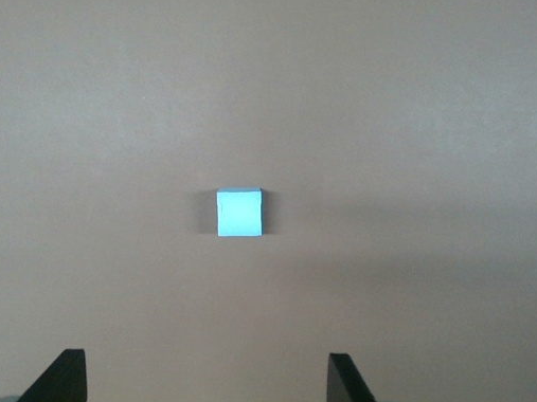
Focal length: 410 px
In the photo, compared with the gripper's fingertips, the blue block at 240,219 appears higher.
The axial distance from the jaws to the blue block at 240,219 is 40.0 cm.
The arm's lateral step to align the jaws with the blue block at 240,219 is 2.0 cm to the right.
